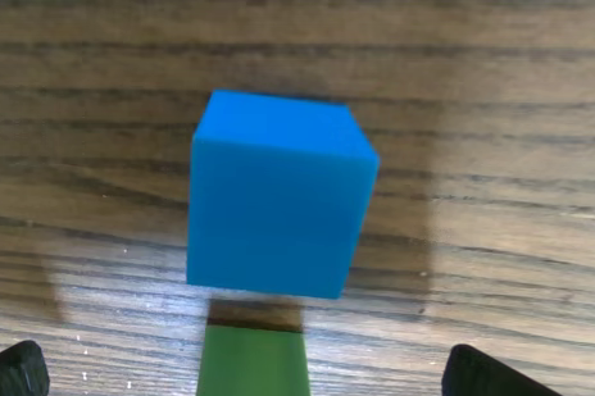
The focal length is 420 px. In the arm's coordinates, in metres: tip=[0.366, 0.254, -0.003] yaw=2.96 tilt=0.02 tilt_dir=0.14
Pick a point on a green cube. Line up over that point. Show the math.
Green cube: pixel (253, 392)
Going straight down, the gripper lands at: (245, 363)
Gap right in the image ≈ 0.002 m
Gap up in the image ≈ -0.002 m
Image right, in the arm's axes = (cos(yaw), sin(yaw)) = (cos(2.96), sin(2.96)) = (-0.984, 0.181)
Image up, in the arm's axes = (-sin(yaw), cos(yaw)) = (-0.181, -0.984)
Move = gap right × image right + gap up × image up = 0.002 × (-0.984, 0.181) + (-0.002) × (-0.181, -0.984) = (-0.002, 0.002) m
Goal = tip + move = (0.366, 0.254) + (-0.002, 0.002) = (0.364, 0.256) m
Length of the move = √((-0.002)² + 0.002²) = 0.003 m
Lined up to begin with (within 0.02 m)? 0.003 < 0.02, so yes
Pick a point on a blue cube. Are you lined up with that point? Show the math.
Blue cube: pixel (277, 192)
Going straight down, the gripper lands at: (245, 363)
Gap right in the image ≈ 0.004 m
Gap up in the image ≈ 0.050 m
Image right, in the arm's axes = (cos(yaw), sin(yaw)) = (cos(2.96), sin(2.96)) = (-0.984, 0.181)
Image up, in the arm's axes = (-sin(yaw), cos(yaw)) = (-0.181, -0.984)
Move = gap right × image right + gap up × image up = 0.004 × (-0.984, 0.181) + 0.050 × (-0.181, -0.984) = (-0.013, -0.048) m
Goal = tip + move = (0.366, 0.254) + (-0.013, -0.048) = (0.353, 0.206) m
Length of the move = √((-0.013)² + (-0.048)²) = 0.050 m
Lined up (within 0.02 m)? 0.050 ≥ 0.02, so no
